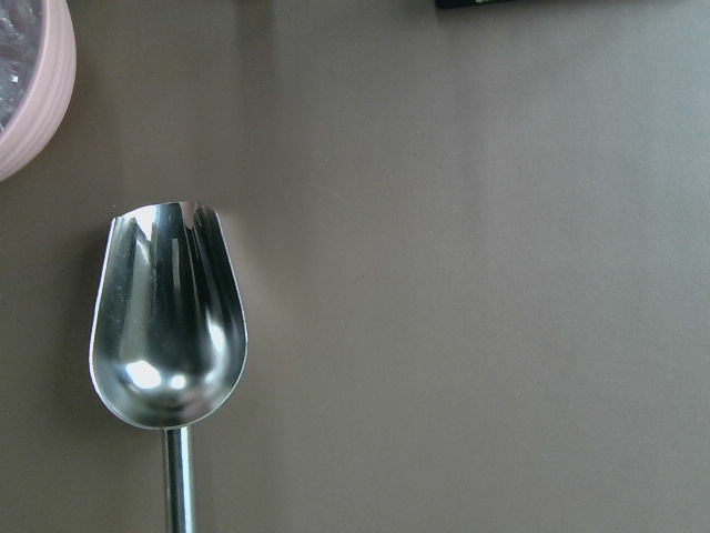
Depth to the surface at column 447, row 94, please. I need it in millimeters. The surface at column 447, row 94 is at a depth of 361 millimeters.
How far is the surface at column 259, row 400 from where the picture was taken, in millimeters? The depth of the surface at column 259, row 400 is 357 millimeters.
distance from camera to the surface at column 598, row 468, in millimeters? The distance from the camera to the surface at column 598, row 468 is 365 millimeters.
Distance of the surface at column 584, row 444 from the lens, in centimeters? The estimated depth of the surface at column 584, row 444 from the camera is 36.5 centimeters.
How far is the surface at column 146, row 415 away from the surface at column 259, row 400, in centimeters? The Euclidean distance from the surface at column 146, row 415 to the surface at column 259, row 400 measures 7.5 centimeters.
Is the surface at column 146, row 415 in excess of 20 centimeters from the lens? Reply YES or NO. YES
